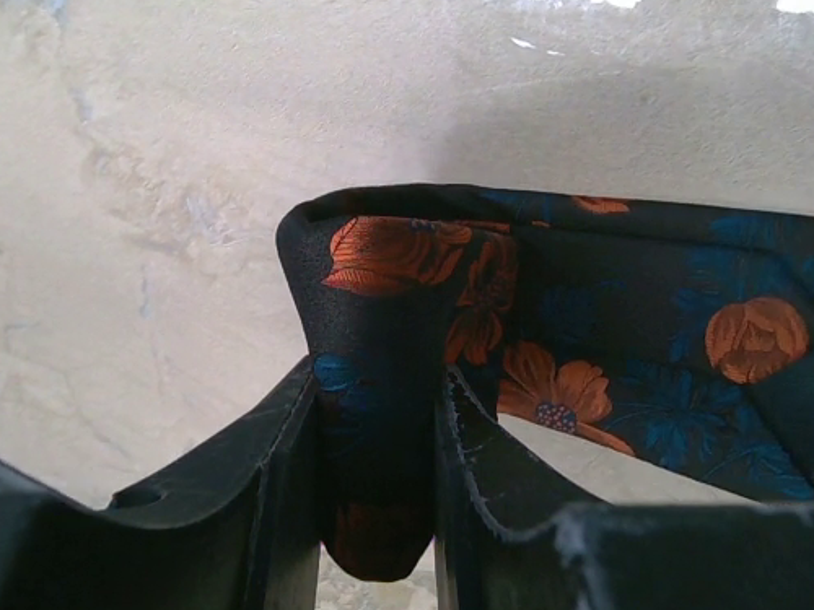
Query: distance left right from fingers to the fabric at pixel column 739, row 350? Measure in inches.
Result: right 3.6 in
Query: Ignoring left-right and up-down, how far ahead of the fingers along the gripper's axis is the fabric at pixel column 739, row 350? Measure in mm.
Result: 12 mm
